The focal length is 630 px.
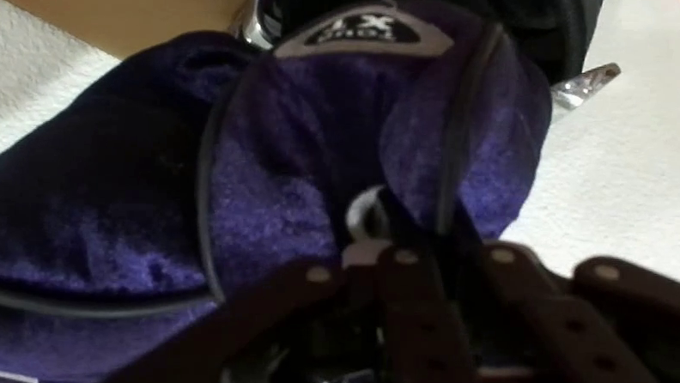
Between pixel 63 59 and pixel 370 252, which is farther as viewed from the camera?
pixel 63 59

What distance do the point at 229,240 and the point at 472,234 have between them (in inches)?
2.61

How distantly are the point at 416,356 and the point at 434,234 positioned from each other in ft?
0.188

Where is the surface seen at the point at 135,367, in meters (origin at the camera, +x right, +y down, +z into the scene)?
(-0.031, 0.027, 0.096)

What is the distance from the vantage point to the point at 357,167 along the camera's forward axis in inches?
6.50

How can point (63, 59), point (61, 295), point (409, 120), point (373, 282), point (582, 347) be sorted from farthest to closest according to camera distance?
point (63, 59)
point (61, 295)
point (409, 120)
point (373, 282)
point (582, 347)

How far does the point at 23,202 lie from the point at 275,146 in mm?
85

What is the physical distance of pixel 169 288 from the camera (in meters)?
0.191

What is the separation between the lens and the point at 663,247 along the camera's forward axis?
90.2 centimetres

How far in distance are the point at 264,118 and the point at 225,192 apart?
0.023 m

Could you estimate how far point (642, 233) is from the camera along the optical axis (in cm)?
88.2

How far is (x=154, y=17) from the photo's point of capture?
0.413 metres

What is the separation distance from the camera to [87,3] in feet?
1.319

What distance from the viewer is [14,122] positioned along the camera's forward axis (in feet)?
1.263

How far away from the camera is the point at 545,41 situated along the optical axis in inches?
18.68

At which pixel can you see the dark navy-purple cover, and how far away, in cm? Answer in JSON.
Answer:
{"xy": [346, 127], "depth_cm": 16.9}

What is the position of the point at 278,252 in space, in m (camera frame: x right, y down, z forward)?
(-0.017, 0.016, 0.169)

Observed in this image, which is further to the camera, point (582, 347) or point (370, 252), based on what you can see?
point (370, 252)
